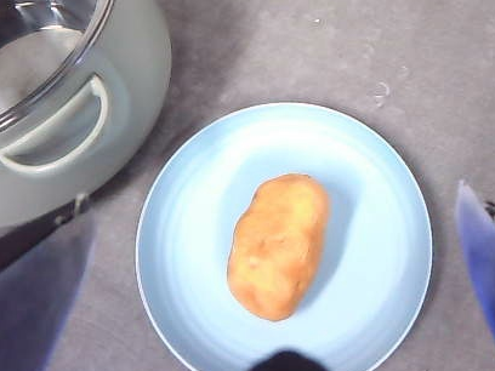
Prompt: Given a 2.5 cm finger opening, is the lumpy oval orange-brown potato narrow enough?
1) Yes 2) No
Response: 2

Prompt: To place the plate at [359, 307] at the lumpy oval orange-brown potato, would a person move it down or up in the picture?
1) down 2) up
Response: 2

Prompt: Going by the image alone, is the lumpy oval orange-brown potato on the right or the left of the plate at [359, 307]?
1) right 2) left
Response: 2

